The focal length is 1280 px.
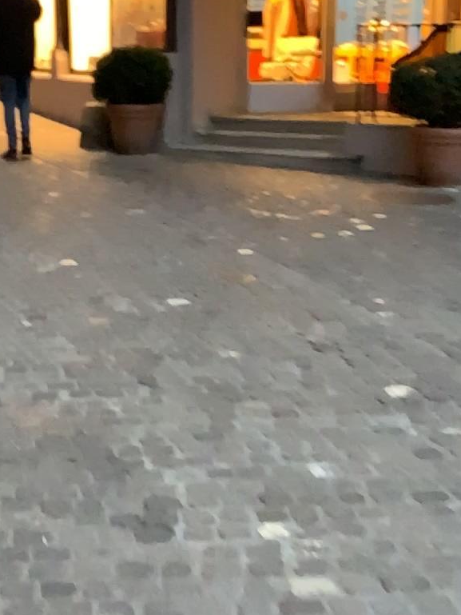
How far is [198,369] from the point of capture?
4.80 meters

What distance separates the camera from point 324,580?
121 inches

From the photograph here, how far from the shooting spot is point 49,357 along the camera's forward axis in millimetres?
4880

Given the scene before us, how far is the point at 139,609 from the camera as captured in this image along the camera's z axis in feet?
9.41

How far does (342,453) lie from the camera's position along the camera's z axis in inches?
155
